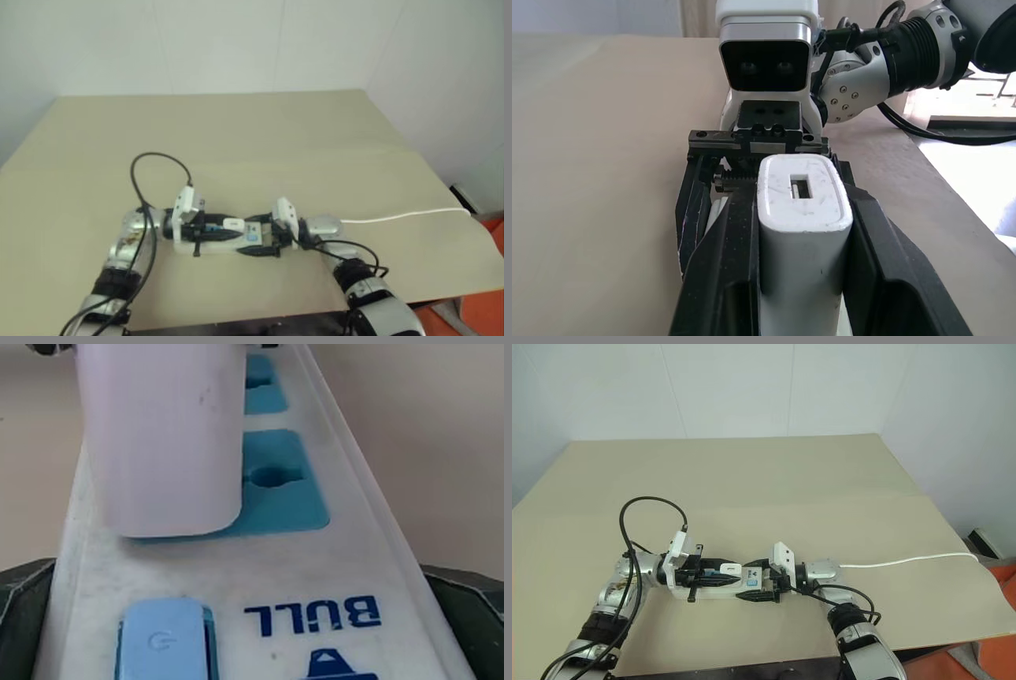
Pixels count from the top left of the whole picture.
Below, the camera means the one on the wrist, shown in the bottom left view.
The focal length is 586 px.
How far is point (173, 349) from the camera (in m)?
0.07
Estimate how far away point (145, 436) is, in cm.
8.1
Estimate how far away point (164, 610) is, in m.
0.08
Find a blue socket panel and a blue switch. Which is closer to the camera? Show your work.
Blue socket panel: pixel (279, 483), depth ≈ 10.7 cm
Blue switch: pixel (163, 663), depth ≈ 7.1 cm
Comparison: 7.1 < 10.7
Closer to the camera: blue switch
